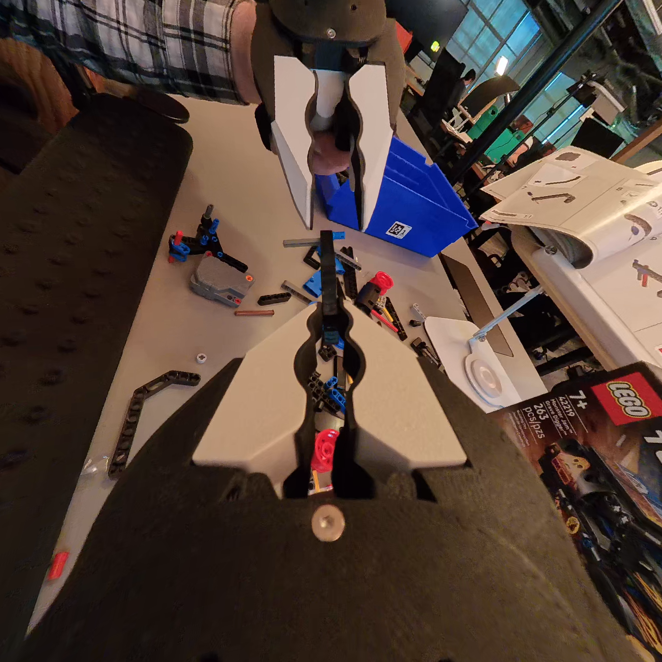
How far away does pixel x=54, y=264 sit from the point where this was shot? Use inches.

Estimated at 7.5 inches.

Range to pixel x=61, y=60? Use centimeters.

Around 34.4 centimeters.

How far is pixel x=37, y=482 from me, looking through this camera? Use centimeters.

The camera is 13.8 centimeters from pixel x=37, y=482.

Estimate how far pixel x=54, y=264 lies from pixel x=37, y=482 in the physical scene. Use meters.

roughly 0.139 meters

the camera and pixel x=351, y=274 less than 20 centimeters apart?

no

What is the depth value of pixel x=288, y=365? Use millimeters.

Roughly 90 millimeters from the viewpoint.

